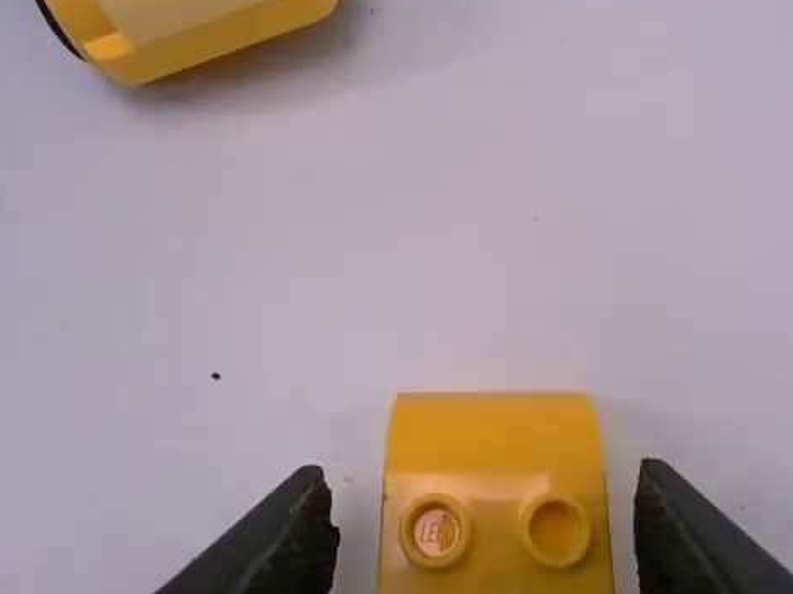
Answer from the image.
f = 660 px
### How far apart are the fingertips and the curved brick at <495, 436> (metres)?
Approx. 0.010 m.

